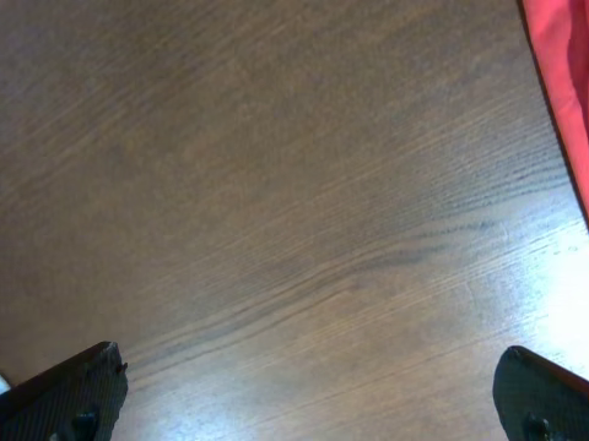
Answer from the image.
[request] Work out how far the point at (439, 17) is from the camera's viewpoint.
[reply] 223 mm
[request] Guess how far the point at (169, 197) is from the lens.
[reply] 280 mm
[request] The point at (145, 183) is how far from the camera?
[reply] 280 mm
